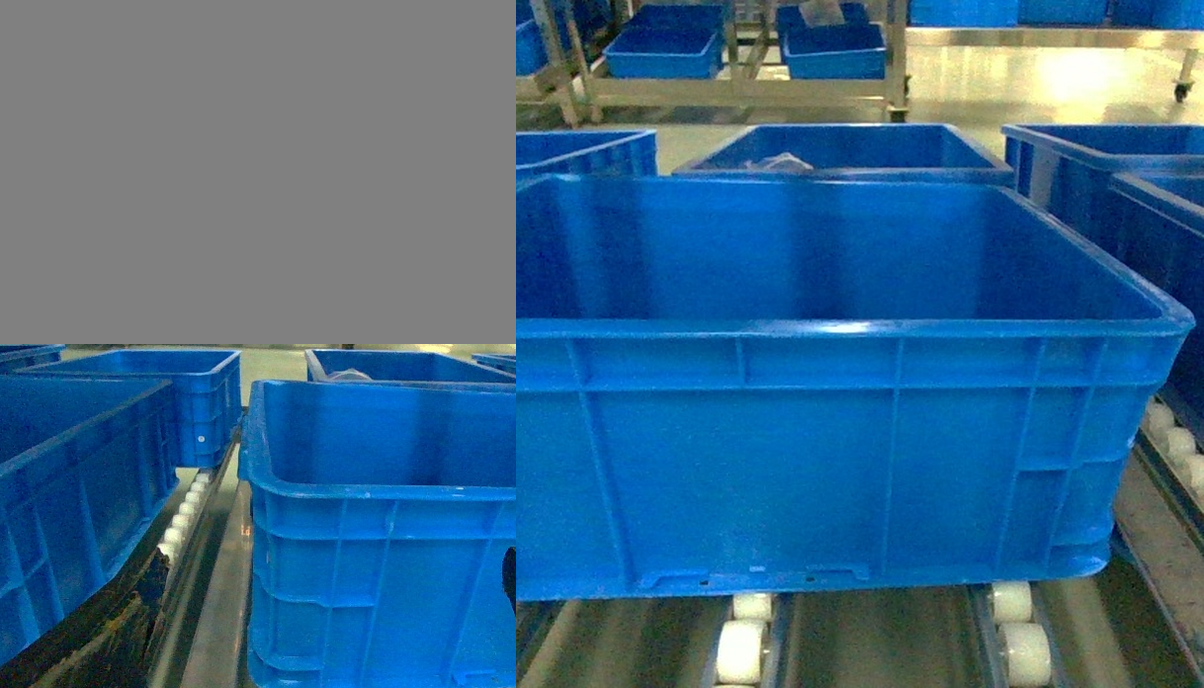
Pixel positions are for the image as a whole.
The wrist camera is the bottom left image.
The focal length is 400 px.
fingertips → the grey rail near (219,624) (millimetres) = 268
